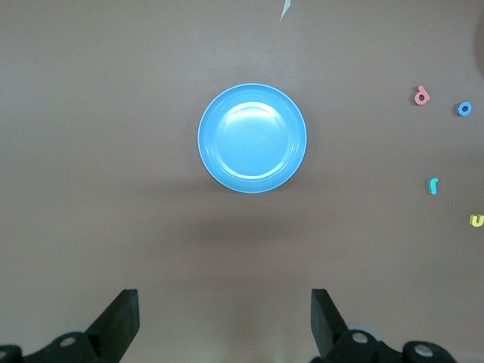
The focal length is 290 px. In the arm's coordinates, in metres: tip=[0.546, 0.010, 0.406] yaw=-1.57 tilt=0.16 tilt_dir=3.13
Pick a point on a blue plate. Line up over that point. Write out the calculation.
Blue plate: pixel (252, 138)
Spot straight below the gripper: (239, 166)
Gap right in the image ≈ 0.027 m
Gap up in the image ≈ 0.052 m
Image right, in the arm's axes = (cos(yaw), sin(yaw)) = (cos(-1.57), sin(-1.57)) = (0.001, -1.000)
Image up, in the arm's axes = (-sin(yaw), cos(yaw)) = (1.000, 0.001)
Move = gap right × image right + gap up × image up = 0.027 × (0.001, -1.000) + 0.052 × (1.000, 0.001) = (0.052, -0.027) m
Target = tip + move = (0.546, 0.010) + (0.052, -0.027) = (0.598, -0.017) m
Distance to move = √(0.052² + (-0.027)²) = 0.059 m
Lined up already (within 0.02 m)? 0.059 ≥ 0.02, so no
